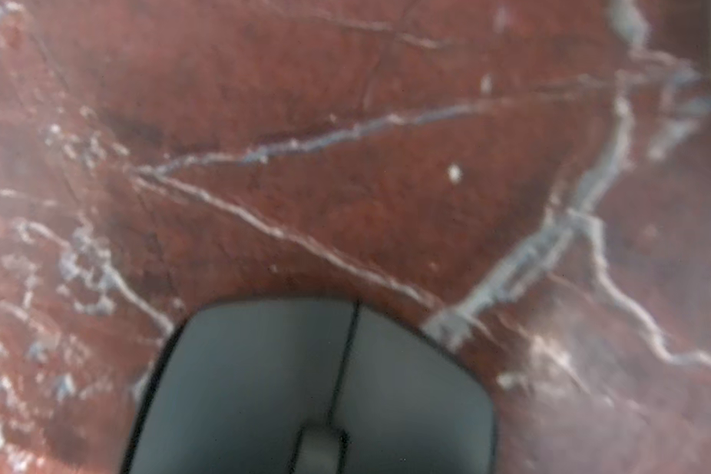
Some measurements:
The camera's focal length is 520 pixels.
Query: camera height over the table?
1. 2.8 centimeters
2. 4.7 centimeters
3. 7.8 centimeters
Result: 3. 7.8 centimeters
